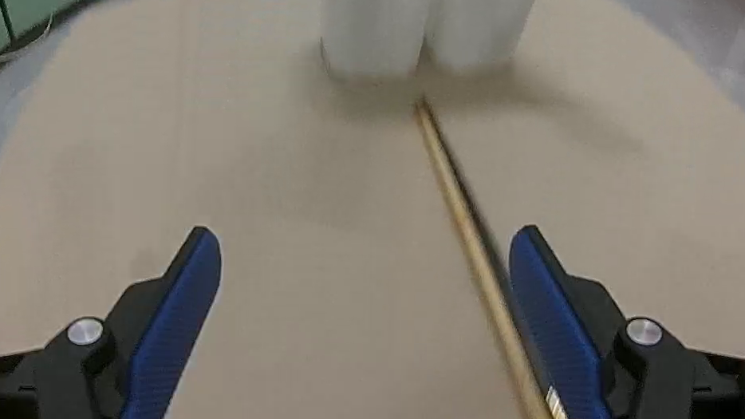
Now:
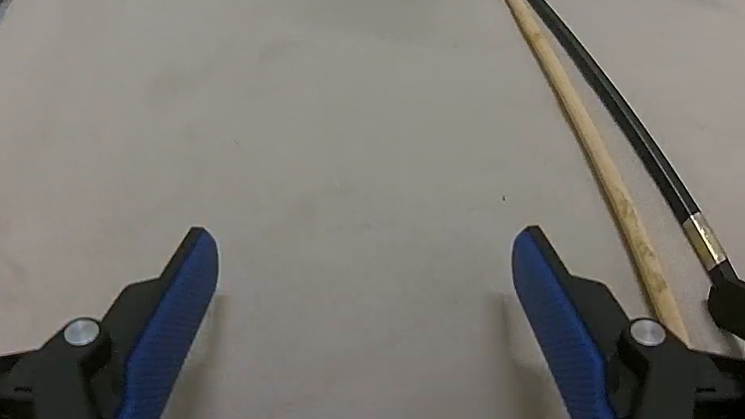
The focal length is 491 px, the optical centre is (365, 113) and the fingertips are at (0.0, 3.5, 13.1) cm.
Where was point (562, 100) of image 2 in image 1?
[479, 284]
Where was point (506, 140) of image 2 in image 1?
[428, 324]
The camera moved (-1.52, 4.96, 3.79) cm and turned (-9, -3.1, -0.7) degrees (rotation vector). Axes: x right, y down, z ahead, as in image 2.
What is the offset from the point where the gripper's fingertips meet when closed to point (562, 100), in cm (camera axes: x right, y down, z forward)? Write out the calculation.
In image 1: (479, 284)
Lens distortion: too large to triangulate
Depth by eye ≈ 17.8 cm
Right of the camera ≈ 7.6 cm
Down from the camera ≈ -0.5 cm
Offset = (right, down, depth) - fingertips = (7.6, -0.5, 17.8) - (0.0, 3.5, 13.1) = (7.6, -4.0, 4.7) cm
If I closed now, would that point be between the fingertips? no
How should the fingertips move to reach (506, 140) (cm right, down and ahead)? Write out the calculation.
In image 1: (428, 324)
Lens distortion: too large to triangulate
Depth by eye ≈ 16.6 cm
Right of the camera = (x - centre x) * depth / focal length = (506 - 365) * 16.6 / 491 = 4.8 cm
Down from the camera = (y - centre y) * depth / focal length = (140 - 113) * 16.6 / 491 = 0.9 cm
Offset = (right, down, depth) - fingertips = (4.8, 0.9, 16.6) - (0.0, 3.5, 13.1) = (4.8, -2.6, 3.5) cm
If I closed now, would that point be between the fingertips? no
